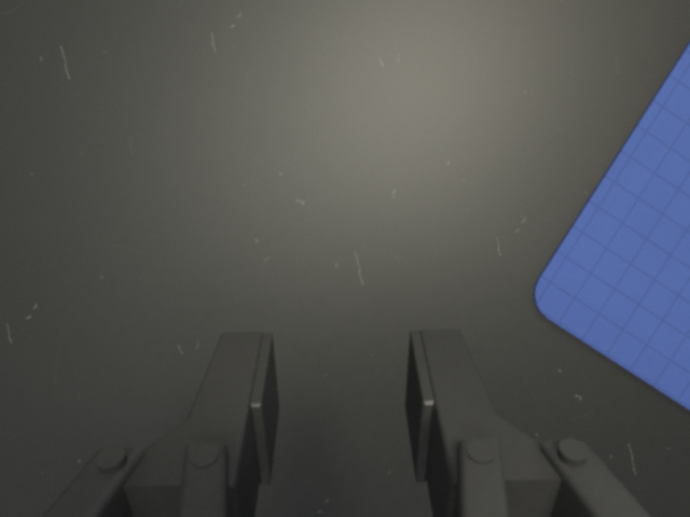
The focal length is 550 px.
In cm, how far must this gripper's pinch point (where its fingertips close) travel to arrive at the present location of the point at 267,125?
16.4

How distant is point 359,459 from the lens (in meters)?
0.269

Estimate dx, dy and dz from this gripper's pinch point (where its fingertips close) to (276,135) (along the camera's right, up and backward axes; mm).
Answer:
(-32, 84, -134)

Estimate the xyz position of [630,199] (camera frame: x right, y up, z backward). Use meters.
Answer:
(0.138, 0.028, -0.268)

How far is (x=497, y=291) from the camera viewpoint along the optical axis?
26.9 cm

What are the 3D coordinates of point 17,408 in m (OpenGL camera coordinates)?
(-0.154, -0.071, -0.260)

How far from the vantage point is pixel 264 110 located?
0.856ft

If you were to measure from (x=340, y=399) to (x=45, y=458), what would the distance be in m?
0.142

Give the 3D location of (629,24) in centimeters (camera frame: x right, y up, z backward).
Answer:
(13.8, 11.4, -26.8)

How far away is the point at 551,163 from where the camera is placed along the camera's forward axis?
0.879 ft

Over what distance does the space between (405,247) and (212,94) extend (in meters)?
0.116

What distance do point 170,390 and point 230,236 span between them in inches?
3.10

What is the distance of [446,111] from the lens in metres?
0.265

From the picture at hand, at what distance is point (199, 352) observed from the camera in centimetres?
26.3

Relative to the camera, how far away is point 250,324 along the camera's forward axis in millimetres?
264

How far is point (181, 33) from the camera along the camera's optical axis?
25.8cm

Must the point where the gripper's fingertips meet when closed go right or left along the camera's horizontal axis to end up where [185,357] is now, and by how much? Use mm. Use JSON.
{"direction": "left", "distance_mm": 75}

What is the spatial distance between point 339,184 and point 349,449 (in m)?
0.128

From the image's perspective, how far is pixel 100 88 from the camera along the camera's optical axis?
25.7 centimetres

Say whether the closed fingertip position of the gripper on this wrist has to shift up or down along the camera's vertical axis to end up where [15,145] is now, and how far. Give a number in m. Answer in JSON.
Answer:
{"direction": "up", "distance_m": 0.078}

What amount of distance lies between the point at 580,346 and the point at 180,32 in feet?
0.800

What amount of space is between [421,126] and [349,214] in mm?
54
